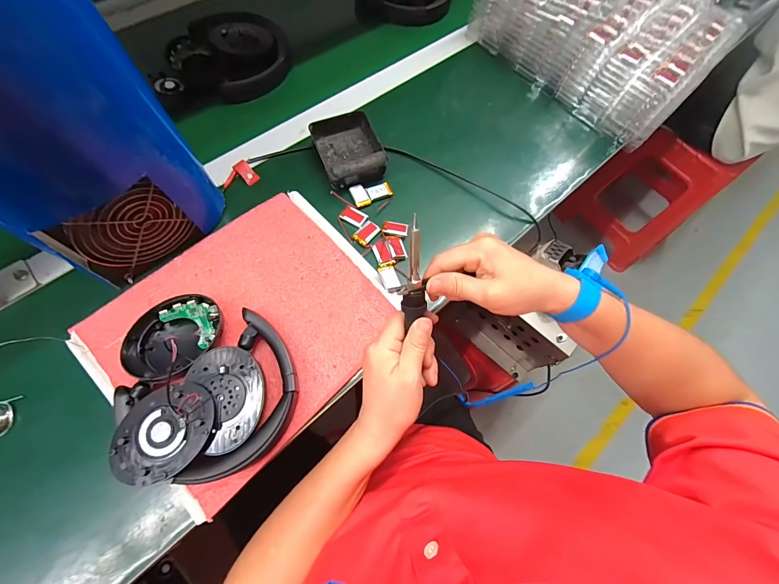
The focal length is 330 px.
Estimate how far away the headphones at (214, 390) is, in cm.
31.3
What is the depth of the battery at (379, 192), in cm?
43.4
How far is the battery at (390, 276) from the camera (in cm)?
38.8
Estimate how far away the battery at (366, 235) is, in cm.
40.9
